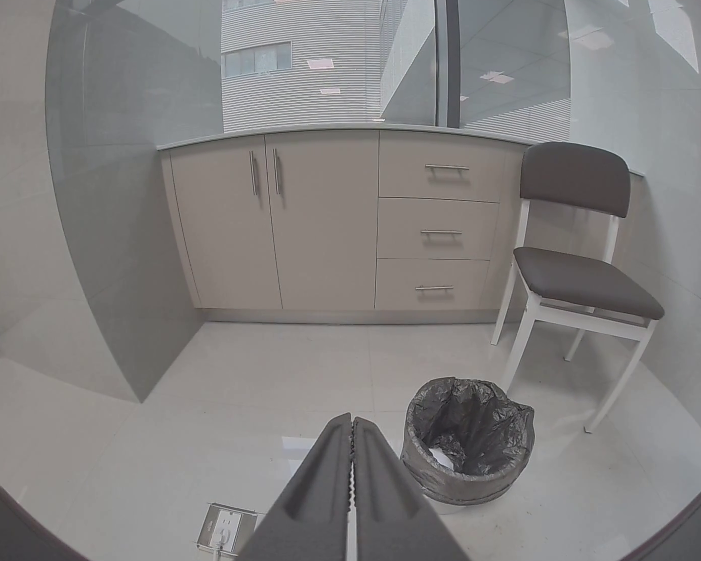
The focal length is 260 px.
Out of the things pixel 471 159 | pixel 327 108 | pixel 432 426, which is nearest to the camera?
pixel 432 426

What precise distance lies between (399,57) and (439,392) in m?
1.45

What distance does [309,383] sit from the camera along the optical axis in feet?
2.76

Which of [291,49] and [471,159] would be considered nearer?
[471,159]

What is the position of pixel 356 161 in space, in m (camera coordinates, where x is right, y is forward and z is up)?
(0.019, 0.810, 0.389)

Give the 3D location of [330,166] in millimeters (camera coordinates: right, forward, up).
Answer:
(-64, 817, 373)

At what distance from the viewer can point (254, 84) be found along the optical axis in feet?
3.69

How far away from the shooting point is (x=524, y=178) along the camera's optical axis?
0.72 meters

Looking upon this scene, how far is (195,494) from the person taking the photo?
0.46m

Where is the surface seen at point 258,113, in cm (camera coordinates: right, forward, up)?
(-48.3, 119.4, 88.2)

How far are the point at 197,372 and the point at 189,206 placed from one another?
62.1 cm

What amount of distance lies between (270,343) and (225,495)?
0.61 m

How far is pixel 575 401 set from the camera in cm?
67.7

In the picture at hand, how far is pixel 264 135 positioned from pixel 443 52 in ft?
3.28

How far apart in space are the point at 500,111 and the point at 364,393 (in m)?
1.52

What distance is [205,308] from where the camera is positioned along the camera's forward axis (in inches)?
41.78

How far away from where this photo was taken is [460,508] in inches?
17.23

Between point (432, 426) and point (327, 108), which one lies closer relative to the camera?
point (432, 426)

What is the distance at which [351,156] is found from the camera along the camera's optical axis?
2.636ft

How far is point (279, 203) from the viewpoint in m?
0.87

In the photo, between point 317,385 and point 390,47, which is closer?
point 317,385

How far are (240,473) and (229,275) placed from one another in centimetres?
71.3

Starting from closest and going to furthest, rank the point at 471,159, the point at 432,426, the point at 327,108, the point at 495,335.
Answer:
the point at 432,426
the point at 471,159
the point at 495,335
the point at 327,108
